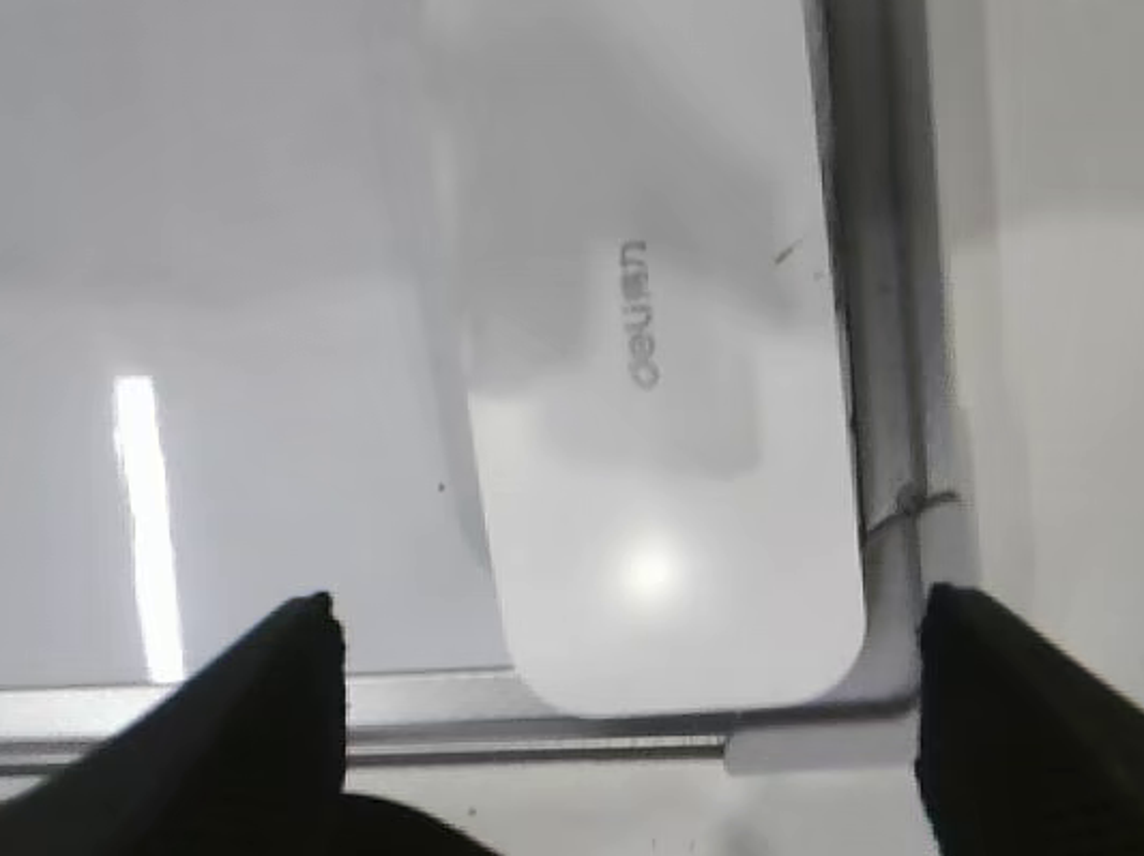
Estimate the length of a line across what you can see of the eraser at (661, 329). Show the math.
True size: about 6.0 cm
Endpoints: (461, 350), (830, 313)
Size in pixels = sqrt((830 - 461)^2 + (350 - 313)^2) = 371 px
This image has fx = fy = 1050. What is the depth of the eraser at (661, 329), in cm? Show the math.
Depth = focal length * true size / size in pixels = 1050 * 6.0 / 371 = 17.0 cm
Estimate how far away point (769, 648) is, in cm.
17.5
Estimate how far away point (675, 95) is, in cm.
16.5
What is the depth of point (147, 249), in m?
0.212
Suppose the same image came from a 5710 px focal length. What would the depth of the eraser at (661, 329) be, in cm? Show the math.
Depth = focal length * true size / size in pixels = 5710 * 6.0 / 371 = 92.3 cm
